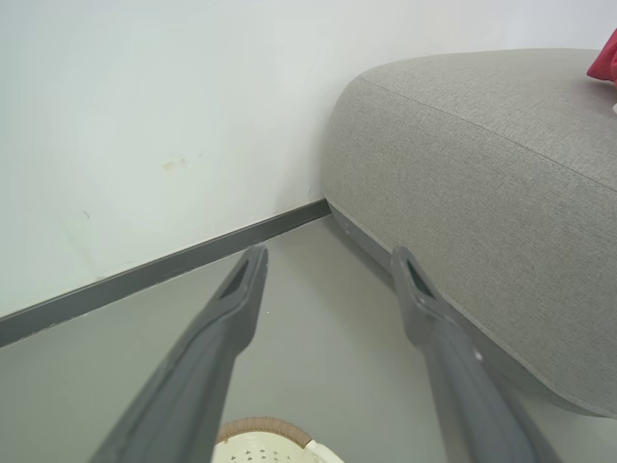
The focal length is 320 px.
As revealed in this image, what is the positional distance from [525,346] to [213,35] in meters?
0.54

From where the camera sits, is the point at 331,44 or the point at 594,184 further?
the point at 331,44

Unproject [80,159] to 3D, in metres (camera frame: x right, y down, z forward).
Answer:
(-0.282, -0.090, 0.399)

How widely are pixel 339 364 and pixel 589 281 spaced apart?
0.33 m

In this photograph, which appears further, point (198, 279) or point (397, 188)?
point (198, 279)

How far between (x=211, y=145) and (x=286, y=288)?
0.880 feet

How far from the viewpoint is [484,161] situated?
332 millimetres

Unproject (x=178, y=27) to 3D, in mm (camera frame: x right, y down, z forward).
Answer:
(-154, -242, 382)

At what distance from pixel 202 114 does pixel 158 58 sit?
3.36 inches

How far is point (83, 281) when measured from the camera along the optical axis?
48.9 centimetres

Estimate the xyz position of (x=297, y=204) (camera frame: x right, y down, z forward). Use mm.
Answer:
(-22, -55, 668)

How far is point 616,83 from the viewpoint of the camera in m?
0.33

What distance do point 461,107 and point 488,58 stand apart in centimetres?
19.5

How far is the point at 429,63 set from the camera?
0.47 meters

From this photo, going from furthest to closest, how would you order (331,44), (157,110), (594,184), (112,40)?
(331,44) > (157,110) > (112,40) > (594,184)

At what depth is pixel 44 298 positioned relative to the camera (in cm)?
46.6

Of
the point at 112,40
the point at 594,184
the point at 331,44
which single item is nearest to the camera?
the point at 594,184

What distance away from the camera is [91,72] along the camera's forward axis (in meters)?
0.36

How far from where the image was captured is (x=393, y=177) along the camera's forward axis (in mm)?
429

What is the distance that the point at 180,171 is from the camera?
1.585 ft

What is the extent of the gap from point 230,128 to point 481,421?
0.49m

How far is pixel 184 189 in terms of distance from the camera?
0.50 metres

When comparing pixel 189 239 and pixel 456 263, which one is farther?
pixel 189 239
